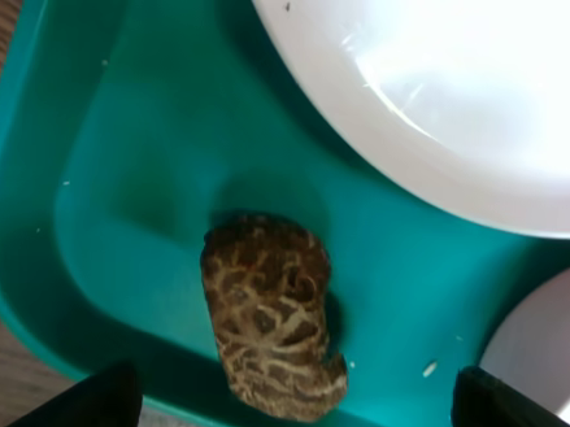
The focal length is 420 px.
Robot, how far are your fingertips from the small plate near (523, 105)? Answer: 96 mm
